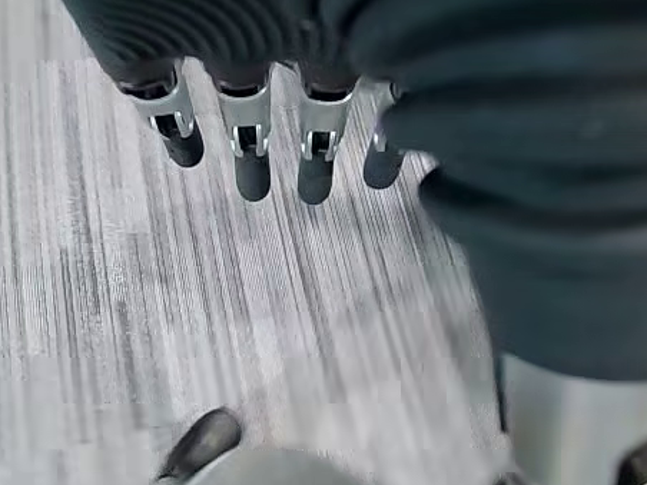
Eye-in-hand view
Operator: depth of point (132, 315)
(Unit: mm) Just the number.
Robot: 524
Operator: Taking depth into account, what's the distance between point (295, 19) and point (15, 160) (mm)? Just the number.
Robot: 631
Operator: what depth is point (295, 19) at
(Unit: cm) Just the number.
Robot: 7.3
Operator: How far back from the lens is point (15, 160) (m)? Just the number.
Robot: 0.562
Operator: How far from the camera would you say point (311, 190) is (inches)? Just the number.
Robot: 7.7
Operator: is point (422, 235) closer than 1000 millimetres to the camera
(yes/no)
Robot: yes
